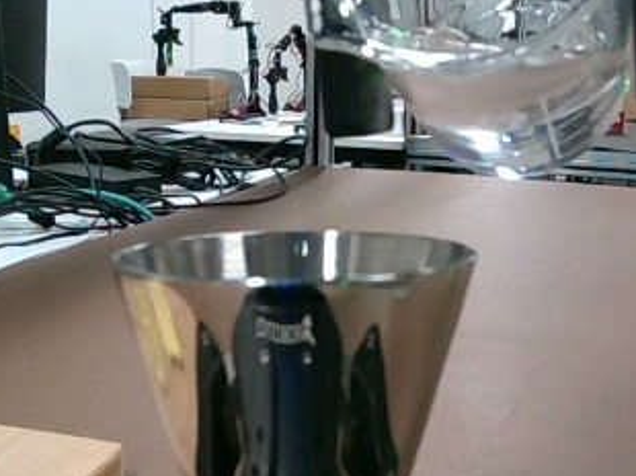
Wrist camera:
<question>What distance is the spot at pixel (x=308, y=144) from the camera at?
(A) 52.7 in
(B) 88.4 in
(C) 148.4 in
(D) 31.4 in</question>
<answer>A</answer>
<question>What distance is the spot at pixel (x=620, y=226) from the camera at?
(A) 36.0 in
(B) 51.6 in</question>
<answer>A</answer>
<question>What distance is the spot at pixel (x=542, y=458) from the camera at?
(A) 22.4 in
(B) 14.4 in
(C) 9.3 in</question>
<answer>B</answer>
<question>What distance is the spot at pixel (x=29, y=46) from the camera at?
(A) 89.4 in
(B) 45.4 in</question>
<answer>B</answer>
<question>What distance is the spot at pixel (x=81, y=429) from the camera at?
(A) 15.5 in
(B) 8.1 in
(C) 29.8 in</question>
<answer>A</answer>
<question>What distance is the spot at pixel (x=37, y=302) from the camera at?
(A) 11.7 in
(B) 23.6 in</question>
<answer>B</answer>
